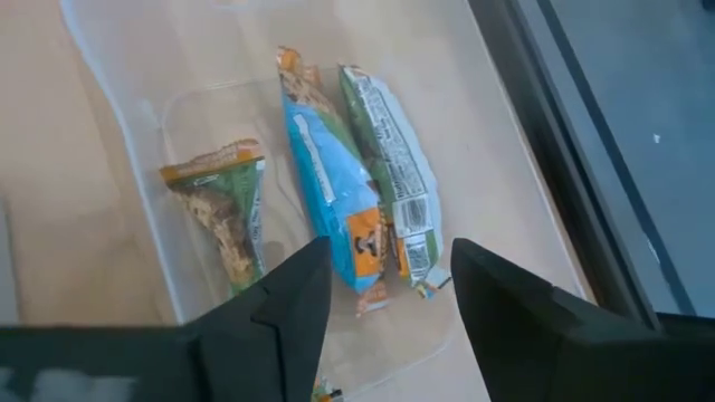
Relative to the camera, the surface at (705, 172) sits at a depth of 1644 millimetres.
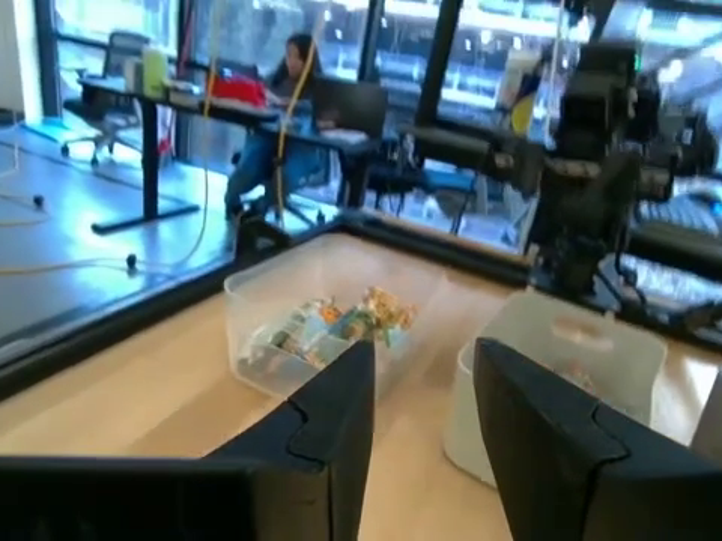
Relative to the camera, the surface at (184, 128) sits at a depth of 3592 millimetres.
